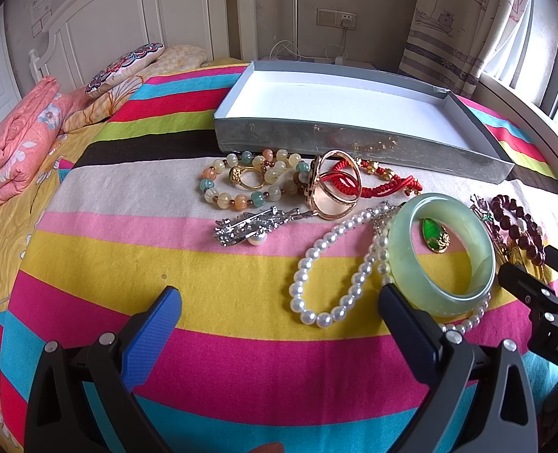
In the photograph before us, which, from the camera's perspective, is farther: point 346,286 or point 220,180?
point 220,180

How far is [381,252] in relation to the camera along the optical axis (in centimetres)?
11.5

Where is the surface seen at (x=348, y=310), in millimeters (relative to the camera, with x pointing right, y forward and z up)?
(34, 107, -41)

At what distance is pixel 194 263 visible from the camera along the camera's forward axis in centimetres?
12.4

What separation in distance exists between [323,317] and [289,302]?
0.02 m

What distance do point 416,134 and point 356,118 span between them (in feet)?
0.22

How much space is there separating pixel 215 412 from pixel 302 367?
46mm

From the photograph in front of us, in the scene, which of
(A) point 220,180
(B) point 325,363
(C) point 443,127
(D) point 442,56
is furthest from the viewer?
(D) point 442,56

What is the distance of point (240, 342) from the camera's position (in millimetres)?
100

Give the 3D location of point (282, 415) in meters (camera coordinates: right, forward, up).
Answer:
(0.002, 0.080, -0.084)

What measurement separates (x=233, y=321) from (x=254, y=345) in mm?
15

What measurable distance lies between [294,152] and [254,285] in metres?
0.10

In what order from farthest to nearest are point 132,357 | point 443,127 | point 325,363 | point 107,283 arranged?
point 443,127
point 107,283
point 325,363
point 132,357

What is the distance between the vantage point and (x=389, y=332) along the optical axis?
100 millimetres

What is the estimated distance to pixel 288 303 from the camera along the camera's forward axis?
0.11 m

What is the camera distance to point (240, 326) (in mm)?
105

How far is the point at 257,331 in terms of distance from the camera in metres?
0.10

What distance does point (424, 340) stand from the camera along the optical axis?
0.06m

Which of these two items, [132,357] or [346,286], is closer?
[132,357]

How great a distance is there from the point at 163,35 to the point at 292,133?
1.11 m

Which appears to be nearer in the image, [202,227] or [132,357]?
[132,357]

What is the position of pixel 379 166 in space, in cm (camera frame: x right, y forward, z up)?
(7.6, 16.4, 4.5)

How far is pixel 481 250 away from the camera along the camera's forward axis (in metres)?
0.11
